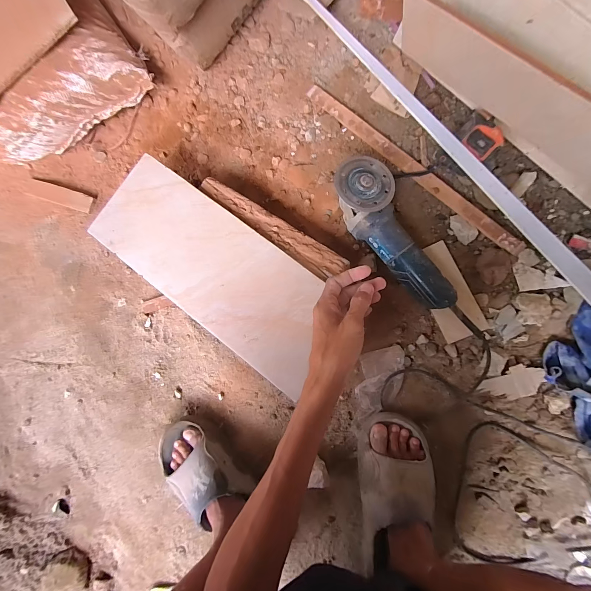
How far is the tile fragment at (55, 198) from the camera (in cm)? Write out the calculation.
Edge pixels: (24, 185), (92, 206)
Actual size ≈ 16.2 cm
Size in pixels = √((92 - 24)² + (206 - 185)²) = 71 px
Focal length ≈ 280 px
Depth = focal length · actual size / size in pixels = 280 · 16.2 / 71 = 63.9 cm
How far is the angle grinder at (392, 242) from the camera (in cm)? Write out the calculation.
Edge pixels: (350, 158), (432, 309)
Actual size ≈ 30.0 cm
Size in pixels = √((432 - 350)² + (309 - 158)²) = 172 px
Depth = focal length · actual size / size in pixels = 280 · 30.0 / 172 = 48.8 cm
